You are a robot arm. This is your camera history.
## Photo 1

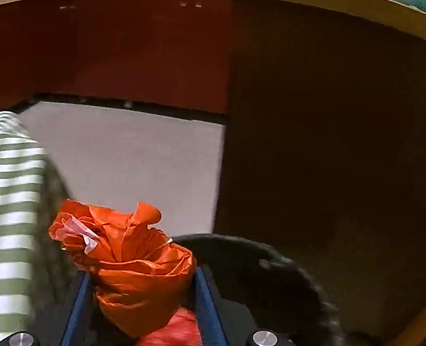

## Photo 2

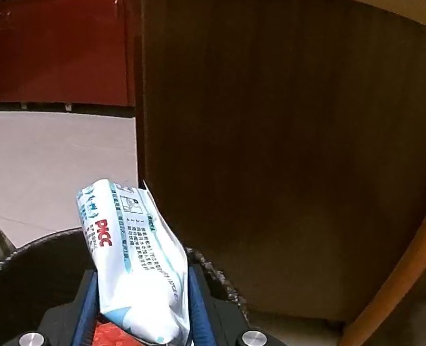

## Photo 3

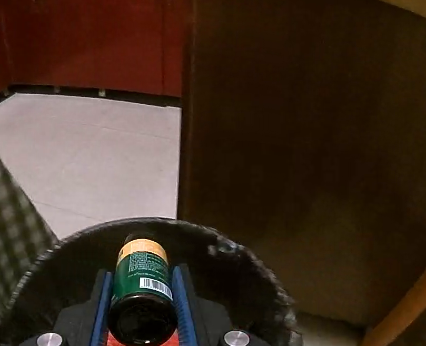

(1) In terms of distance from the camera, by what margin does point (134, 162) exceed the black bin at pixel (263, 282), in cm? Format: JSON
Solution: {"answer_cm": 102.4}
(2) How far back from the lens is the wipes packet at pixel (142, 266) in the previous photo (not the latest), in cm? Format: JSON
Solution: {"answer_cm": 11.0}
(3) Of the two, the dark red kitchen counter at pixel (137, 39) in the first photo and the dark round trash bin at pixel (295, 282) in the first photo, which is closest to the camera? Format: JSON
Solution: {"answer": "dark round trash bin"}
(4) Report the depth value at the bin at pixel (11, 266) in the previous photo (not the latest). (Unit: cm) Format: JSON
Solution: {"answer_cm": 22.3}
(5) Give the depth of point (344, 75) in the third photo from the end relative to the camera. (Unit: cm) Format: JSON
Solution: {"answer_cm": 42.8}
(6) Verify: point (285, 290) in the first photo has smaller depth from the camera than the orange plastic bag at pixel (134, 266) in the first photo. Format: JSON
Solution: {"answer": false}
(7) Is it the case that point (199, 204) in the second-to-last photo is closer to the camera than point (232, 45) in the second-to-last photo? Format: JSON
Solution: {"answer": false}
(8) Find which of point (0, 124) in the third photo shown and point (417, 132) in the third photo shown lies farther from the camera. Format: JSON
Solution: {"answer": "point (0, 124) in the third photo shown"}
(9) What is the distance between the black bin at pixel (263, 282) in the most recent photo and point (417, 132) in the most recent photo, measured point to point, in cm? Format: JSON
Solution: {"answer_cm": 35.5}
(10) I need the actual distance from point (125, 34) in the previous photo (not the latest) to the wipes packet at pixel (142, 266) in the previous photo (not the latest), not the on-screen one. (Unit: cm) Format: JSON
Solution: {"answer_cm": 154.0}
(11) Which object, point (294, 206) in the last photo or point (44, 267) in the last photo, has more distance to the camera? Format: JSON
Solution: {"answer": "point (294, 206) in the last photo"}
